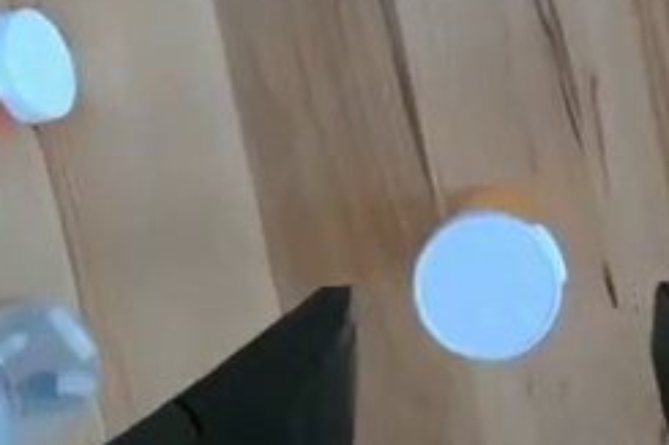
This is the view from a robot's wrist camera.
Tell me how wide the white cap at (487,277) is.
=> My estimate is 2.6 centimeters.
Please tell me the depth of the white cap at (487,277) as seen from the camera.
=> That's 15.6 centimeters.
